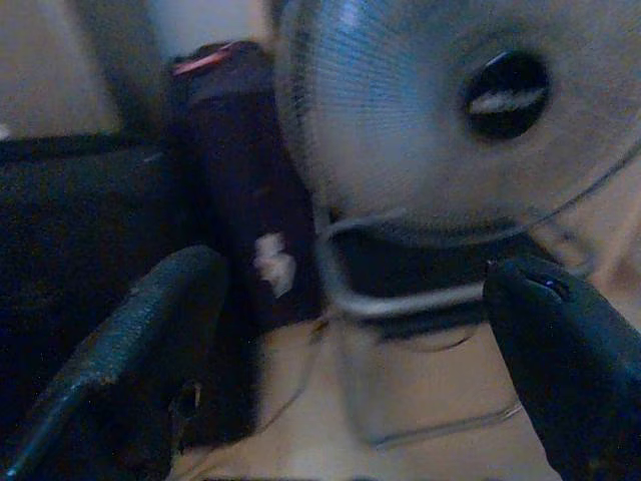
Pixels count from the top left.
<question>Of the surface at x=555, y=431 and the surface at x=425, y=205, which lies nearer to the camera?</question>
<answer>surface at x=555, y=431</answer>
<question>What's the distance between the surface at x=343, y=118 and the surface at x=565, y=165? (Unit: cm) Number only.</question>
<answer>26.2</answer>
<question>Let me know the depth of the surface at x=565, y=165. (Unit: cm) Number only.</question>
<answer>46.9</answer>
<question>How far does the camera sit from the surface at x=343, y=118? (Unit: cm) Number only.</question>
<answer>46.9</answer>
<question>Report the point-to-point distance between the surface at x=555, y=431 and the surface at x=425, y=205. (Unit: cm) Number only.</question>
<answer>47.0</answer>
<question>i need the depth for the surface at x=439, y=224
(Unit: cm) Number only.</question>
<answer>56.1</answer>
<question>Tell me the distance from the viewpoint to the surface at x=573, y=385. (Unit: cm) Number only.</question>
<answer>6.9</answer>
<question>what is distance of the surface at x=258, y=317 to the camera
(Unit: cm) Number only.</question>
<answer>88.9</answer>
